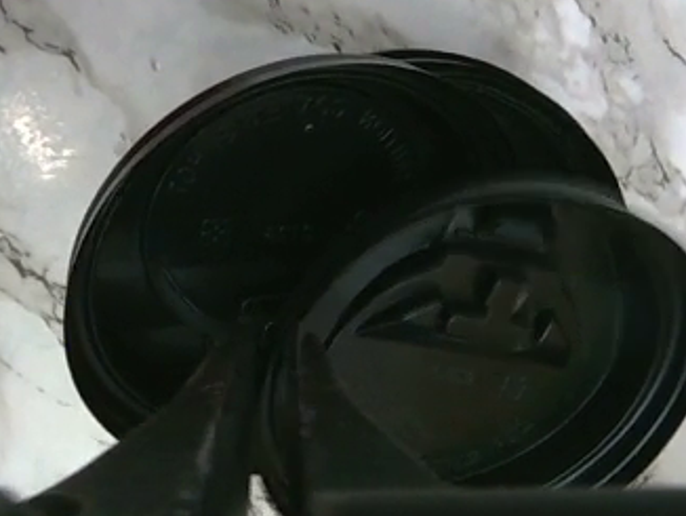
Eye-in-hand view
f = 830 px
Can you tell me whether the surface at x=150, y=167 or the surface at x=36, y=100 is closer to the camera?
The surface at x=150, y=167

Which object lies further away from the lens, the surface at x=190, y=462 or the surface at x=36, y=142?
The surface at x=36, y=142

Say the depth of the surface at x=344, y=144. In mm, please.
Approximately 167 millimetres

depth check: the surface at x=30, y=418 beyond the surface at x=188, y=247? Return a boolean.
True

